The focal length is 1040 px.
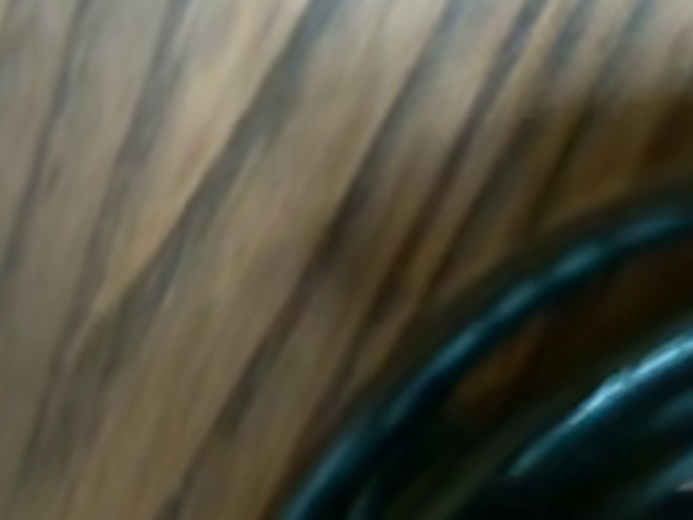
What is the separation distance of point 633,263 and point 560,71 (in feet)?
0.056

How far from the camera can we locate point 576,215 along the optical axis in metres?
0.088

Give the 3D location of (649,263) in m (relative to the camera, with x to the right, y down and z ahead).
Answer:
(0.025, 0.000, 0.085)

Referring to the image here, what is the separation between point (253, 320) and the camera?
0.097 meters

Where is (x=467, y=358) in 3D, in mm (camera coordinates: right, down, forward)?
(10, 8, 88)

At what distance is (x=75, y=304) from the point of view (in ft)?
0.329

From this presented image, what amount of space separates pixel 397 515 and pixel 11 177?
0.156ft

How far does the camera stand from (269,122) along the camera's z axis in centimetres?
9.2

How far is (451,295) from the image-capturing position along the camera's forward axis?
9.2cm

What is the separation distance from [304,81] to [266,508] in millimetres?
41

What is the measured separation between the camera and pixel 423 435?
0.090 meters

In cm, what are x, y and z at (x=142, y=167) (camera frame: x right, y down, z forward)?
(-1.8, -0.8, 9.6)

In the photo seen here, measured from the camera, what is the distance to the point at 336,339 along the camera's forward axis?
95 mm

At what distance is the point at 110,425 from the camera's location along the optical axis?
0.103m

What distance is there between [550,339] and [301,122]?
0.029 m

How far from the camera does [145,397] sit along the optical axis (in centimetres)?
10.1

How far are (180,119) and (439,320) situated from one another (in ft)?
0.096
